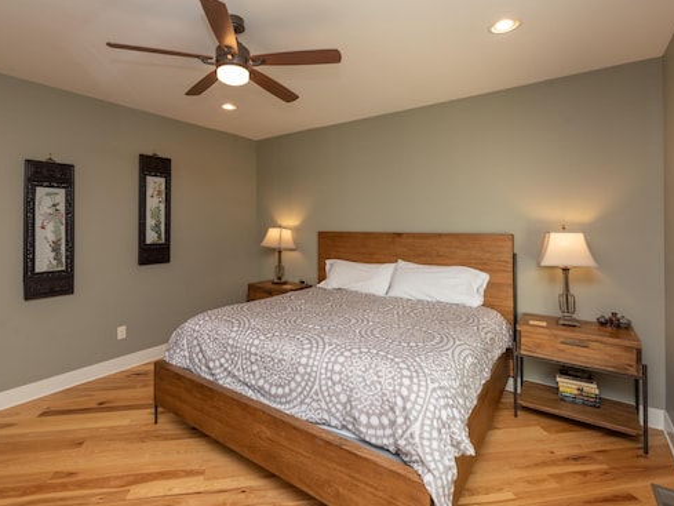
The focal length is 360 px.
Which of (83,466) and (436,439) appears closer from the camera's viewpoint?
(436,439)

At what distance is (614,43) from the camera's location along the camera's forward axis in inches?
93.5

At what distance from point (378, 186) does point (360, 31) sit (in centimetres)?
185

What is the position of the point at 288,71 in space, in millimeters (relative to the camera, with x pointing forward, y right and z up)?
(2649, -367, 1364)

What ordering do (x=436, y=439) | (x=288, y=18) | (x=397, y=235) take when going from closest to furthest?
1. (x=436, y=439)
2. (x=288, y=18)
3. (x=397, y=235)

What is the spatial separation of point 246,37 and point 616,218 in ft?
9.34

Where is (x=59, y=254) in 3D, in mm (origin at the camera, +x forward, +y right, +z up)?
(2955, -2355, -7)

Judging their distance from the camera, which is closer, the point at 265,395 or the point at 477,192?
the point at 265,395

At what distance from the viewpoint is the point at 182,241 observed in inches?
157

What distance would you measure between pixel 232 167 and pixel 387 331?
323cm

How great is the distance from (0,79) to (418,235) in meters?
3.65

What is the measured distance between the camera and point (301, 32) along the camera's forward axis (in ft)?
6.90

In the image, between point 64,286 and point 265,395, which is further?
point 64,286

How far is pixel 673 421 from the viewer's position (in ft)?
8.06

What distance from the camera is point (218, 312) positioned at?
8.35ft

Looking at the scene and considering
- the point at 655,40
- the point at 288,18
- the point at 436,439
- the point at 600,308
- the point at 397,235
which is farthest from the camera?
the point at 397,235

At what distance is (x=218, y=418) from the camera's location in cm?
215

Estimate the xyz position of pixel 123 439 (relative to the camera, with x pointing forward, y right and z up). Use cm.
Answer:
(238, -141, -122)

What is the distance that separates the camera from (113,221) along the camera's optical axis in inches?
132

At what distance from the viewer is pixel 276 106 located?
11.3 feet

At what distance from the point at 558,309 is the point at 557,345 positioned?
493 mm

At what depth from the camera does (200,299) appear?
4210 millimetres

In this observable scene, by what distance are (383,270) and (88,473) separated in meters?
2.57
